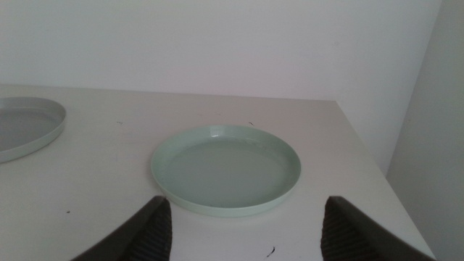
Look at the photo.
What is the separation between the fingertips and the mint green bowl near (226,167)? (Unit: cm) 31
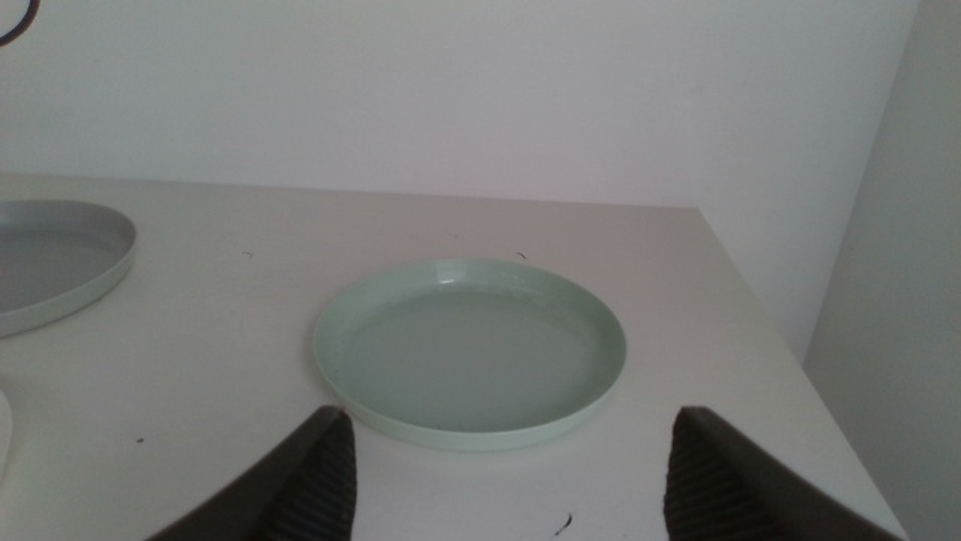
What is the separation between the fingertips and the mint green bowl near (469,346)? (Unit: cm) 31
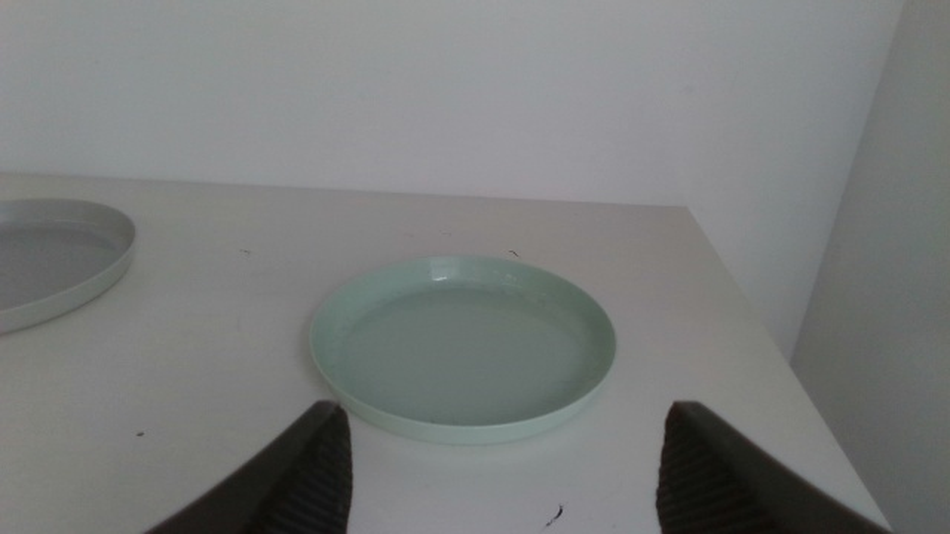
What is the separation between the fingertips and the mint green bowl near (463,343)? (Unit: cm) 31
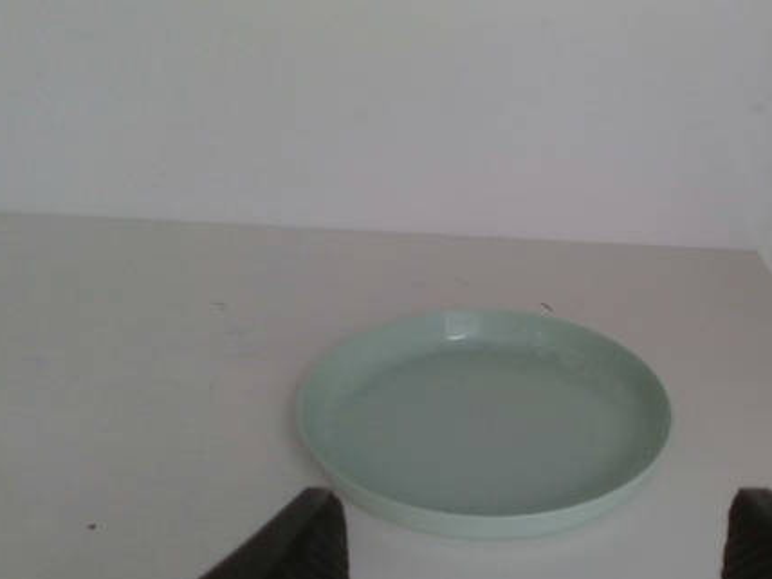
What is the separation between the fingertips and the mint green bowl near (484,415)? (Unit: cm) 31
